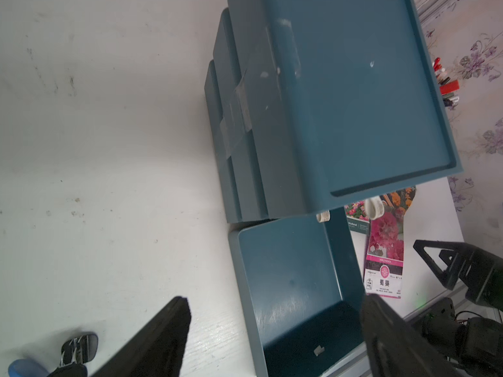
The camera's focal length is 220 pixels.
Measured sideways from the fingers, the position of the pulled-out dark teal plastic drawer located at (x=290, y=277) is 21 millimeters to the right.
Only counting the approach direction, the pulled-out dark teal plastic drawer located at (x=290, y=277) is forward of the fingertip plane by 194 millimeters.
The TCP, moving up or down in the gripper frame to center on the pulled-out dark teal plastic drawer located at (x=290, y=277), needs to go 207 millimeters down.
